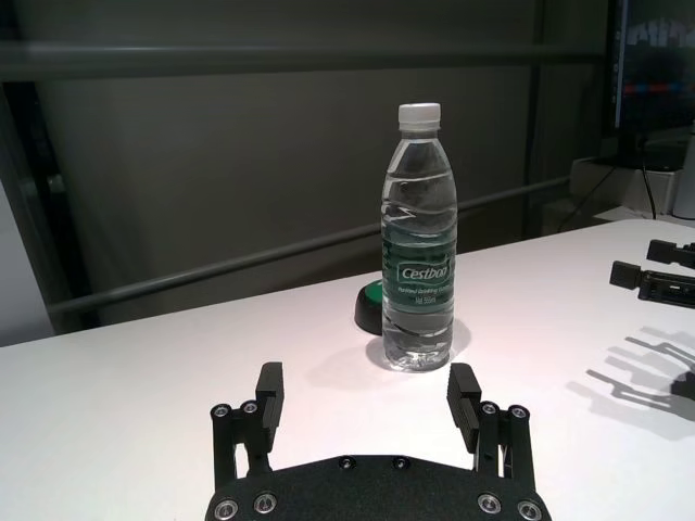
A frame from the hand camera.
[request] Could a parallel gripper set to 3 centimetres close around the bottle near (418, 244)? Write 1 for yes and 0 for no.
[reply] 0
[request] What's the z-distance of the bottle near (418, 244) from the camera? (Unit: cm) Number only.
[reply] 33.9
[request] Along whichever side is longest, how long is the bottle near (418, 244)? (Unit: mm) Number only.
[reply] 225
